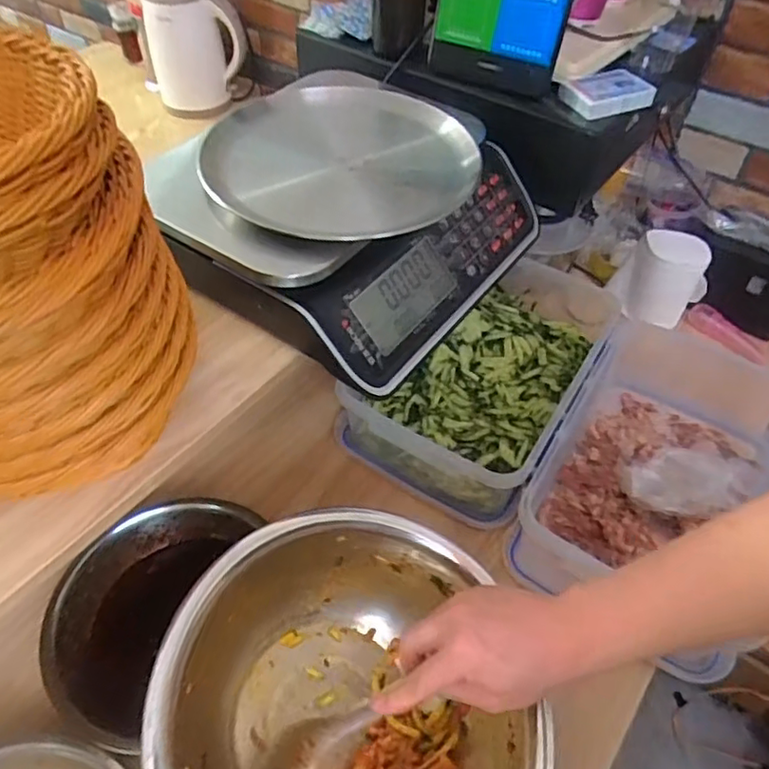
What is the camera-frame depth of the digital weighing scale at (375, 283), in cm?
59.2
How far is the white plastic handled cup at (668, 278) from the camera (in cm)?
91.7
